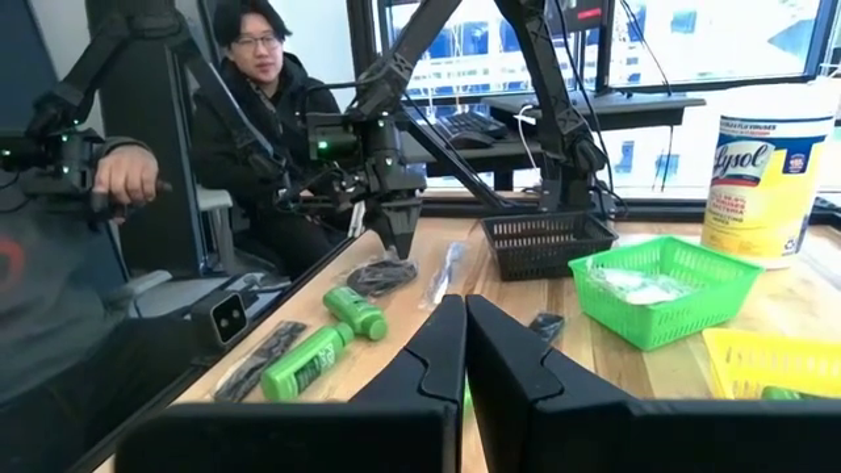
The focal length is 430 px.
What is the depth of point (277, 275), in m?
1.549
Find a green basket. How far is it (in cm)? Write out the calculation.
Pixel: (697, 310)
Edge pixels: (583, 312), (753, 265)
Span in pixels = √((753 − 583)² + (312 − 265)²) = 176 px
True span ≈ 16.9 cm
Distance = focal length × true span / span in pixels = 430 × 16.9 / 176 = 41.3 cm
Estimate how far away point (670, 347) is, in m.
0.398
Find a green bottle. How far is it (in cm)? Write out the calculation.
Pixel: (296, 369)
Edge pixels: (264, 395), (351, 330)
Span in pixels = √((351 − 264)² + (395 − 330)²) = 109 px
True span ≈ 10.0 cm
Distance = focal length × true span / span in pixels = 430 × 10.0 / 109 = 39.4 cm
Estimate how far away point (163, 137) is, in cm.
238.3
